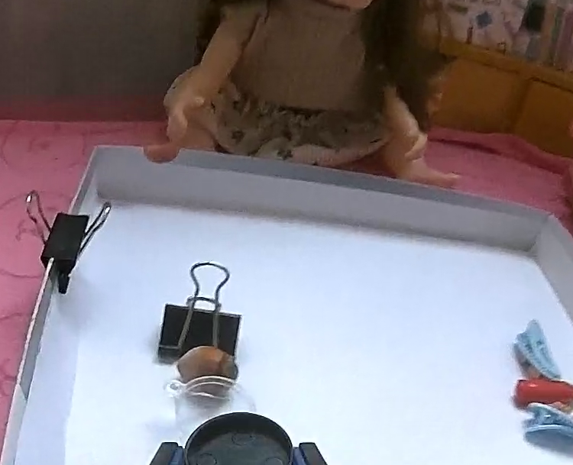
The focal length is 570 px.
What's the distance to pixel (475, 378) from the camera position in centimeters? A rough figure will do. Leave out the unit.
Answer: 27
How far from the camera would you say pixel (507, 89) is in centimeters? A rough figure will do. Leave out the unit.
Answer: 52
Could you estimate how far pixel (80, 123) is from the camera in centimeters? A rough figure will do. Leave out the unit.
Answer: 40
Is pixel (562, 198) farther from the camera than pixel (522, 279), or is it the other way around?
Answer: pixel (562, 198)
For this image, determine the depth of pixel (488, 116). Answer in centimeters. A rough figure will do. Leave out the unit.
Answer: 53
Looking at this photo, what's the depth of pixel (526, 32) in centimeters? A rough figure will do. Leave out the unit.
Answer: 50
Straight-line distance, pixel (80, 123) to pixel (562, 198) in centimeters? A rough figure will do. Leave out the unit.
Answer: 42
